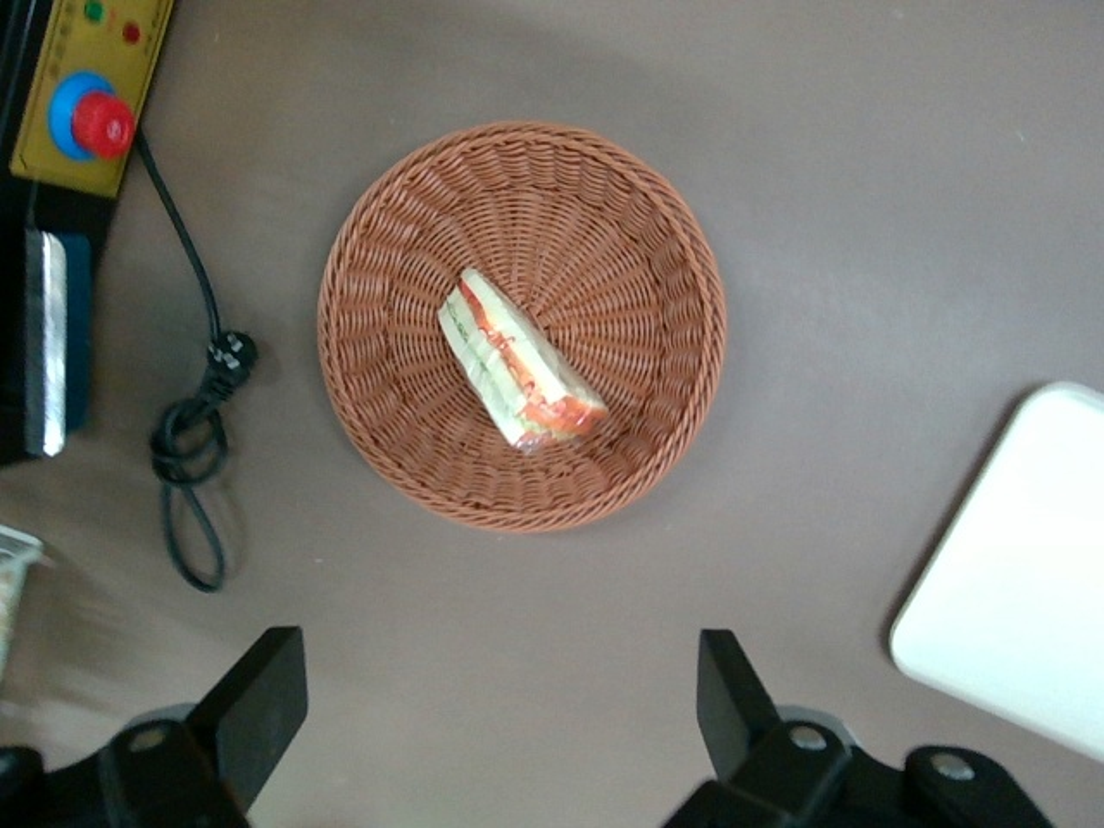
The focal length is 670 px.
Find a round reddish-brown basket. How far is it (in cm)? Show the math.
Position in the image: (388, 456)
Opposite edges: (318, 328), (727, 328)
Size in the image = 727 - 318 = 409 px
Physical size ≈ 29.4 cm
Depth = focal length · physical size / size in the image = 670 · 29.4 / 409 = 48.2 cm
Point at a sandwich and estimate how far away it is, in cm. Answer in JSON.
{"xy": [520, 363], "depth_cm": 43.2}
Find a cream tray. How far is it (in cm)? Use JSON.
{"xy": [1018, 589], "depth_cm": 55.0}
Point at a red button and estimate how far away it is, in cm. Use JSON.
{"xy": [87, 121], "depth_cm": 44.3}
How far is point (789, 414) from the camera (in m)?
0.537
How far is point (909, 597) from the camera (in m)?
0.557
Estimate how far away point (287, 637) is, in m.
0.141
